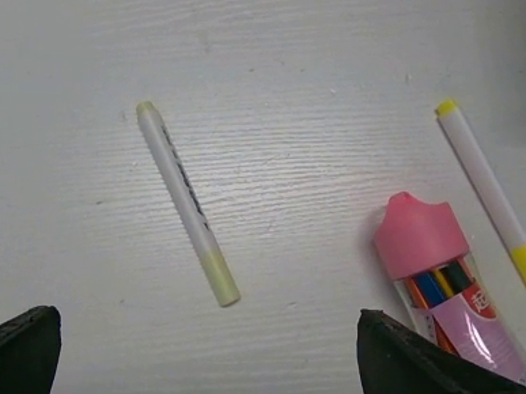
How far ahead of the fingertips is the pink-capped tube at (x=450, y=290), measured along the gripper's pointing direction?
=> Roughly 7.3 centimetres.
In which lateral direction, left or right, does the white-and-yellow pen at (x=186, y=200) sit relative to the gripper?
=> Hmm, left.
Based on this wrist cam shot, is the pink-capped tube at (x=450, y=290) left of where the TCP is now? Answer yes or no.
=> No
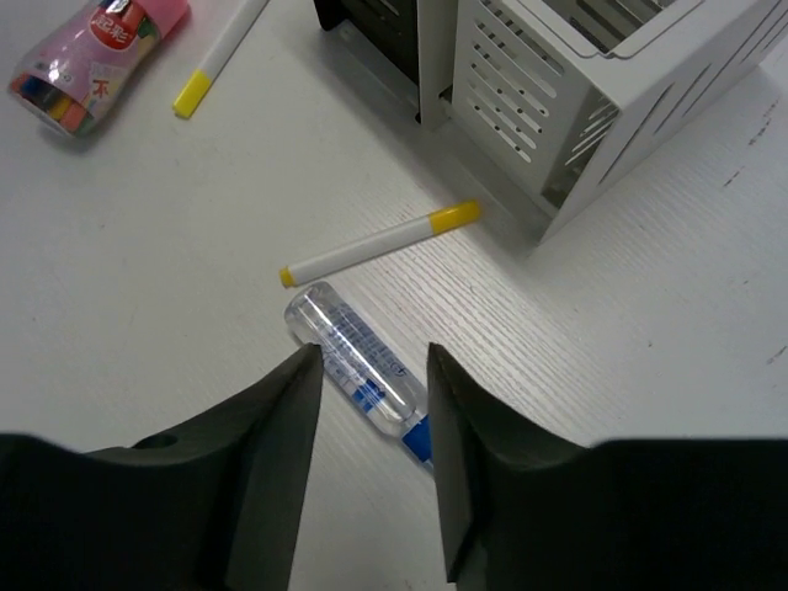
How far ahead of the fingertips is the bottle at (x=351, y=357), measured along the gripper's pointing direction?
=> Roughly 5.8 centimetres.
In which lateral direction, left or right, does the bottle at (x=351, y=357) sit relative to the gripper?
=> Hmm, left.
